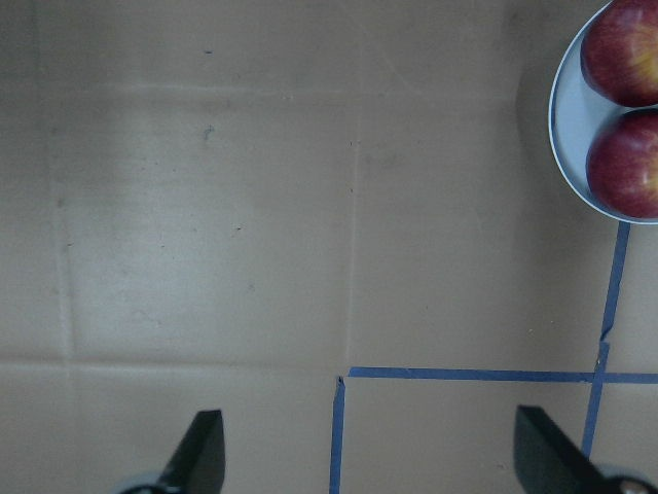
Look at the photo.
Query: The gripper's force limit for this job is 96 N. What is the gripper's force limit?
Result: 96 N.
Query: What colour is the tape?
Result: The tape is blue.
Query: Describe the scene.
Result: A gripper with two dark fingers is above a brownish, creased surface marked with strips of tape. At the upper right, a light-coloured round dish holding red apples is partly in view. Most of the surface is empty.
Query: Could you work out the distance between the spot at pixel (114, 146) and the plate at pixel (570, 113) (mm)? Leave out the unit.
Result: 367
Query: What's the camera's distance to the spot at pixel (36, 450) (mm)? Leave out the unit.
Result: 446
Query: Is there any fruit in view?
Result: Yes, there is.
